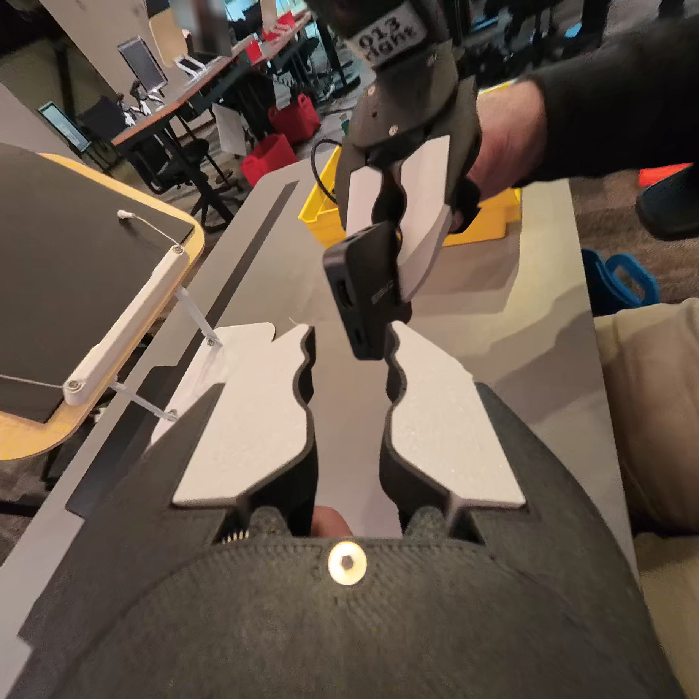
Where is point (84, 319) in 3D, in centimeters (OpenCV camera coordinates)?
(-28.2, -3.2, 32.8)

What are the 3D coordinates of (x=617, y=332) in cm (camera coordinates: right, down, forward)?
(28.5, -1.9, 32.4)

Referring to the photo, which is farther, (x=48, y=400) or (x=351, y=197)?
(x=48, y=400)

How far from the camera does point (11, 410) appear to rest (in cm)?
28.1

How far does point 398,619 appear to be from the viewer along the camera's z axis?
4.3cm

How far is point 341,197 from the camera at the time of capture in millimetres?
207

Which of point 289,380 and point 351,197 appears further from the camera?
point 351,197

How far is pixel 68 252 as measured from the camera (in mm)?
353

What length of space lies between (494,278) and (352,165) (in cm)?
25.2

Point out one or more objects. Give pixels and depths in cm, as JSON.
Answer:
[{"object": "yellow bin", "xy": [324, 219], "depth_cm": 45.0}, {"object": "switch", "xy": [364, 286], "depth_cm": 14.7}, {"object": "dark board", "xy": [64, 262], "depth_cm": 34.6}]

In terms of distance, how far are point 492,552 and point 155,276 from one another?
16.25 inches

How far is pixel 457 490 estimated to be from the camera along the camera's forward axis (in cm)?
6.3

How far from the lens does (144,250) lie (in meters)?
0.384

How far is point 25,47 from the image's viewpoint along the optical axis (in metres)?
5.015

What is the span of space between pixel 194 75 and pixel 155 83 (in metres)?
0.888

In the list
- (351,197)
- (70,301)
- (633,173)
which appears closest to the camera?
(351,197)

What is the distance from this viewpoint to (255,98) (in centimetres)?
294.0

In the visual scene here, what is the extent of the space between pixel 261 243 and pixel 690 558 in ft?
2.543
